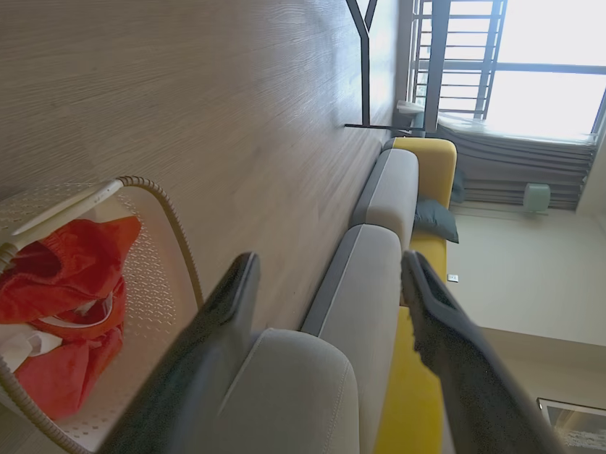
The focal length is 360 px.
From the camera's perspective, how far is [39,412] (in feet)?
1.068

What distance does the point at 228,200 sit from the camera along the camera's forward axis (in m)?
0.871

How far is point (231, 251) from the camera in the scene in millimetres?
901

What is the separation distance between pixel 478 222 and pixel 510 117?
1.199 m

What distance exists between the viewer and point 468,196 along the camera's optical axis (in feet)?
12.734

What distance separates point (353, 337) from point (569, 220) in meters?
3.456

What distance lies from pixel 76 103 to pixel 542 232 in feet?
12.913

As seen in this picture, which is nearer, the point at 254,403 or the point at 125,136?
the point at 125,136

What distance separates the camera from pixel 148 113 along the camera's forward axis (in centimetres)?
61.8

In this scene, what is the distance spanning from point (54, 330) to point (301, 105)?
1024 millimetres

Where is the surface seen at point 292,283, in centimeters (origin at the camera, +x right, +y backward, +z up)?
(-4.1, -134.1, -20.9)

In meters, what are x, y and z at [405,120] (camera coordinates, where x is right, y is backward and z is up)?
(1.044, -3.500, 1.098)

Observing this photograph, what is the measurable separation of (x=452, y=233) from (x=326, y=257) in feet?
5.041

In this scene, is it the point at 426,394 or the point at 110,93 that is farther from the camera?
the point at 426,394

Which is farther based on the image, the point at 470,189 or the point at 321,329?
the point at 470,189

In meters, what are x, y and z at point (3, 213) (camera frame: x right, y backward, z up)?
(-0.287, -0.361, 0.013)

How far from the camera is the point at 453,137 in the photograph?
11.871 feet

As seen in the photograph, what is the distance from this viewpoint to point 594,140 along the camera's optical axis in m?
3.162

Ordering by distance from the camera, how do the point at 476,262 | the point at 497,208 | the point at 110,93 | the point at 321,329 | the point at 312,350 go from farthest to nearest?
the point at 497,208 > the point at 476,262 > the point at 321,329 > the point at 312,350 > the point at 110,93

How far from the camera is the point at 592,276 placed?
9.114ft

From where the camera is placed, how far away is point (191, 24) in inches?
26.92

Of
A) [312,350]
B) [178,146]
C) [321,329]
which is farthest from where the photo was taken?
[321,329]

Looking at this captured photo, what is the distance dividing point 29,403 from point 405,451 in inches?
62.62
